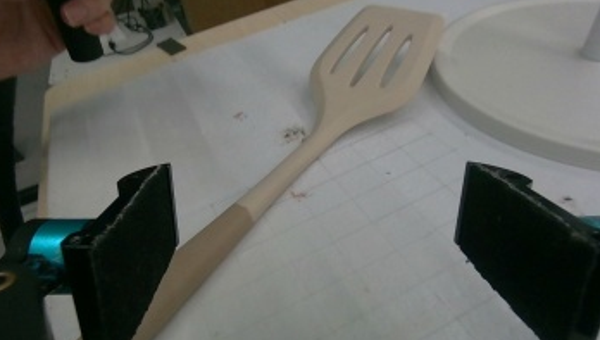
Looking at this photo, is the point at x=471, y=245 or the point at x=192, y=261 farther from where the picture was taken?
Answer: point at x=192, y=261
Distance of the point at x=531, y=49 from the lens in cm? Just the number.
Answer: 27.8
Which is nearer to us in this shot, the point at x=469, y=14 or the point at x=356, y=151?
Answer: point at x=356, y=151
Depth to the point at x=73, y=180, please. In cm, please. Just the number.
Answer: 25.3
